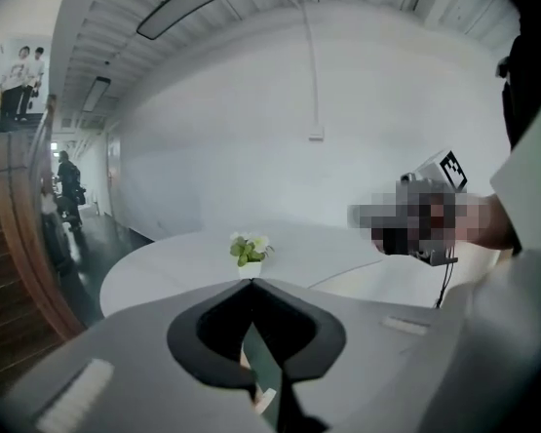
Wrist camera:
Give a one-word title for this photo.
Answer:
Workspace
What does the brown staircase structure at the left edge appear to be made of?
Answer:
Wood, by the look of it
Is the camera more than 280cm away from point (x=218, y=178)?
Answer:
nope
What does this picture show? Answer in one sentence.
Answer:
A wide-angle view from a gripper shows a small potted plant on a white table, with a blurred-out hand area at the right and a hallway with a person at the left.
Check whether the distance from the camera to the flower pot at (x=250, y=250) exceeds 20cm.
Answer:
yep
